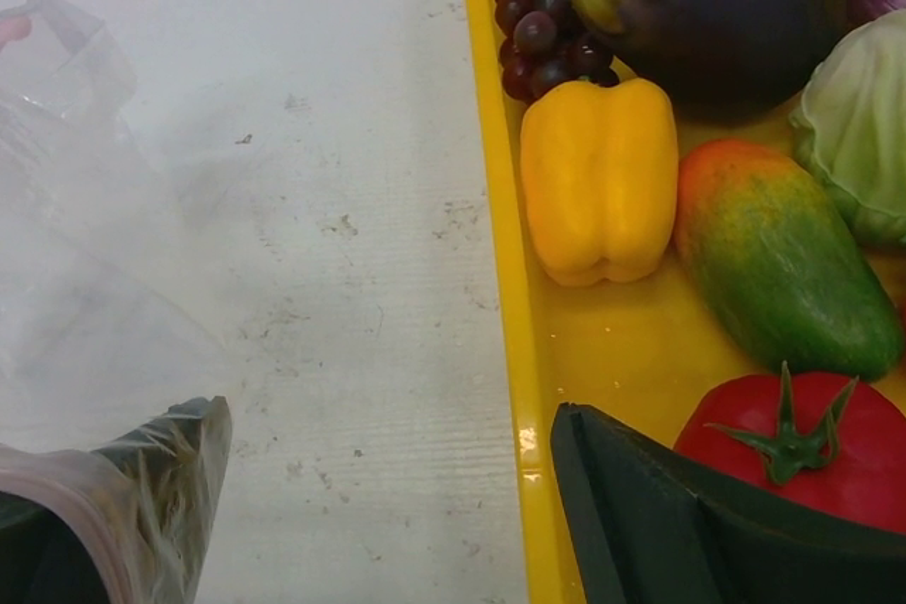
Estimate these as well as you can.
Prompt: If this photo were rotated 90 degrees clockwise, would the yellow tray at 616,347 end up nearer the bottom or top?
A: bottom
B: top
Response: A

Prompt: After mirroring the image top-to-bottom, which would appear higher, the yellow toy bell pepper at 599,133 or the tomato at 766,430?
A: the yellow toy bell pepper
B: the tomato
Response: B

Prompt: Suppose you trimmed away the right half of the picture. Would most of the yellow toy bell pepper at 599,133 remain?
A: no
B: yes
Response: A

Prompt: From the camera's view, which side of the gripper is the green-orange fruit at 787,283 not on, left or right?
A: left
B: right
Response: A

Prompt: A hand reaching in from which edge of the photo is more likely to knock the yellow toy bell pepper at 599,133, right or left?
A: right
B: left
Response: A

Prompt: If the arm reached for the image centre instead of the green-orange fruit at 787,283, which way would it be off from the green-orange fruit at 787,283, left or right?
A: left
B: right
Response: A

